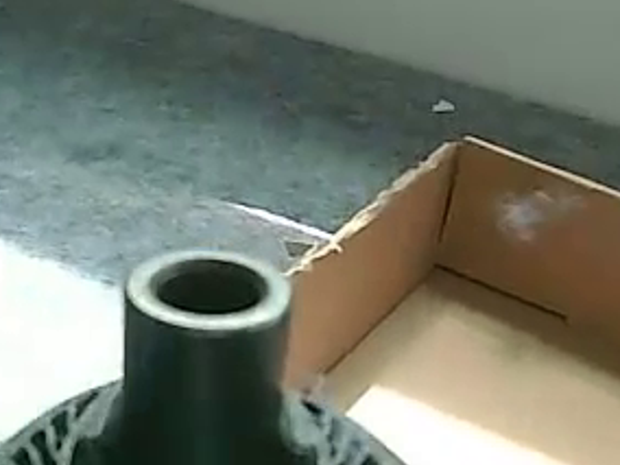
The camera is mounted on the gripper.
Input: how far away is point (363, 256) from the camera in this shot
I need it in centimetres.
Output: 29.7 cm from the camera.
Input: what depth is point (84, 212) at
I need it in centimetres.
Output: About 36.8 cm from the camera.
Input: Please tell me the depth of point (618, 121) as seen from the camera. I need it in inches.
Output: I'd estimate 18.2 in.
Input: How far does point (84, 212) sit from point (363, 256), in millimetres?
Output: That's roughly 124 mm.
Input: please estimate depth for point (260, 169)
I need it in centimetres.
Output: I'd say 40.4 cm.
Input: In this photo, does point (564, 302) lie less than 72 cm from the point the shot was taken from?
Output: Yes.
